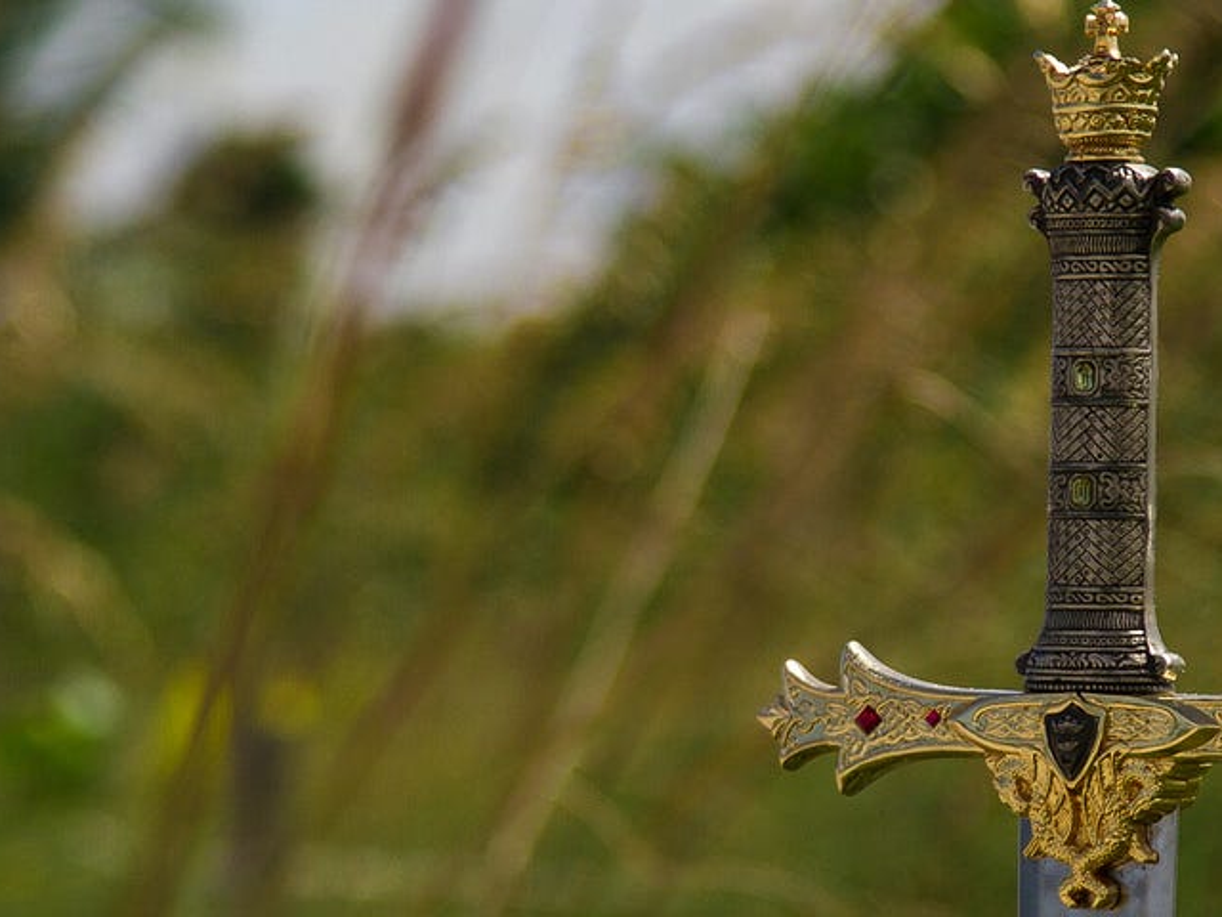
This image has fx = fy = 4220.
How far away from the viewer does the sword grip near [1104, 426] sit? 1.24 m, roughly.
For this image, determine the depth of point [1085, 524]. Approximately 1.25 m.
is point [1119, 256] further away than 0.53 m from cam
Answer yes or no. yes
